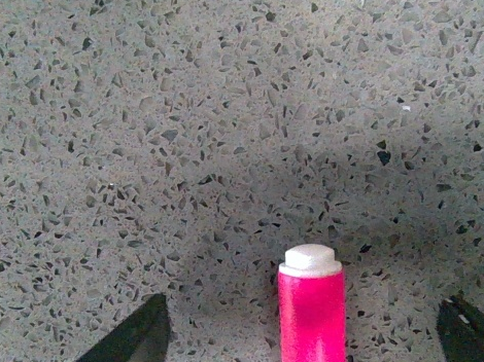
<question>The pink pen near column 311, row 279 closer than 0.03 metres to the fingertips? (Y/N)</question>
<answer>Y</answer>
